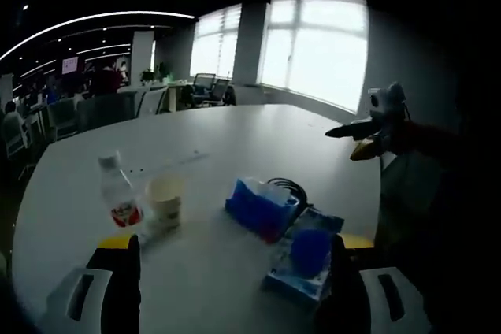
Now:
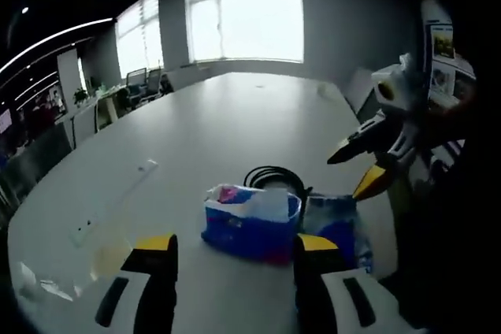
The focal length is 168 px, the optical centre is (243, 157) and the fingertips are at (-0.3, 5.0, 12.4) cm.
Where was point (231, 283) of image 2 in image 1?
[230, 238]
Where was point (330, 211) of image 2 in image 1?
[318, 222]
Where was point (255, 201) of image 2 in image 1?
[268, 188]
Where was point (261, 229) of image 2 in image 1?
[265, 207]
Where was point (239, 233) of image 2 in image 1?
[249, 206]
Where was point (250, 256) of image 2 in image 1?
[252, 226]
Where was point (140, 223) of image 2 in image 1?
[183, 183]
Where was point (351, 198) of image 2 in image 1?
[338, 219]
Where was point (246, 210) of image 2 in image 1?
[261, 190]
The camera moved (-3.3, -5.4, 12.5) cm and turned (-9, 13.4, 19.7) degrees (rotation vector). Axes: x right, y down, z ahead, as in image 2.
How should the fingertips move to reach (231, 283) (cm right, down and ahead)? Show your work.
Match in image 1: (230, 238)
Lens distortion: too large to triangulate
Depth ≈ 18.3 cm
Right of the camera ≈ -1.6 cm
Down from the camera ≈ 17.4 cm
Offset = (right, down, depth) − fingertips = (-1.6, 17.4, 18.3) − (-0.3, 5.0, 12.4) = (-1.3, 12.4, 5.9) cm
Between the fingers? no
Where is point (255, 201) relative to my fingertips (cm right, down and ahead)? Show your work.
Match in image 1: (268, 188)
Lens distortion: small
With the camera's turn undone = (268, 188) rotated by (9, -13.4, -19.7) degrees = (233, 158)
Parallax in y = 158 − 201 = -43 px
Pixels from centre = 158 − 157 = 1 px
Depth = (focal length × move down − pixels from centre × move ahead) ÷ parallax = (168 × (-5.4) − 1 × 12.5) ÷ (-43) = (-907.2 − 12.5) ÷ (-43) = -919.7 ÷ (-43) = 21.4 cm
Right of the camera = (x − centre x) × depth ÷ focal length = (255 − 243) × 21.4 ÷ 168 = 1.5 cm
Down from the camera = (y − centre y) × depth ÷ focal length = (201 − 157) × 21.4 ÷ 168 = 5.6 cm
Offset = (right, down, depth) − fingertips = (1.5, 5.6, 21.4) − (-0.3, 5.0, 12.4) = (1.8, 0.6, 9.0) cm
Between the fingers? no
